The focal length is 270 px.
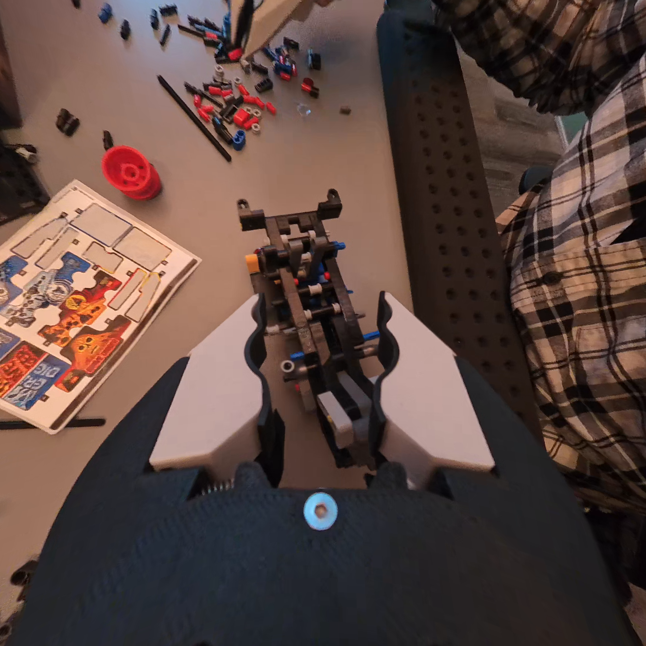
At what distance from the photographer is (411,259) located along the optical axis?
25.5cm

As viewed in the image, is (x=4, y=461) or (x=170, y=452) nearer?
(x=170, y=452)

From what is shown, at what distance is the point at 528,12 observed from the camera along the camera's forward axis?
0.28 metres

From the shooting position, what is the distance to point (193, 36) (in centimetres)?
25.8

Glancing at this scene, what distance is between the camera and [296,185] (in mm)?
250

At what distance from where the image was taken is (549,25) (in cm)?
28.2

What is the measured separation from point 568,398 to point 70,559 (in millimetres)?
306

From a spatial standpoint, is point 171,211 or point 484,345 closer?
point 171,211

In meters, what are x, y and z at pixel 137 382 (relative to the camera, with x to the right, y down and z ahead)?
(-0.127, 0.041, 0.184)

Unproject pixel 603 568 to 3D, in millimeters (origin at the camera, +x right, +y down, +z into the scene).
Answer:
(47, 42, 46)

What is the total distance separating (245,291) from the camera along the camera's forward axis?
21.7 cm

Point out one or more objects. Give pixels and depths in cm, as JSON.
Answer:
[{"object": "black lego chassis", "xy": [300, 265], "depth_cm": 17.9}, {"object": "long black axle", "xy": [194, 117], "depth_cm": 23.4}, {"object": "perforated black strip", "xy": [447, 209], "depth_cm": 26.1}, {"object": "red wheel hub", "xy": [131, 173], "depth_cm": 20.2}, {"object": "sticker sheet", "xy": [80, 300], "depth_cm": 18.7}]

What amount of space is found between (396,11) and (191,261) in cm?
37.1

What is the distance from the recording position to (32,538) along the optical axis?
154 millimetres

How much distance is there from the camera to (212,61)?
0.26 m

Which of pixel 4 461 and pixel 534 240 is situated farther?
pixel 534 240

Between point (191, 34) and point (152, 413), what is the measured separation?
36.0cm

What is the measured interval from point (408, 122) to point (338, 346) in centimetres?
25.4
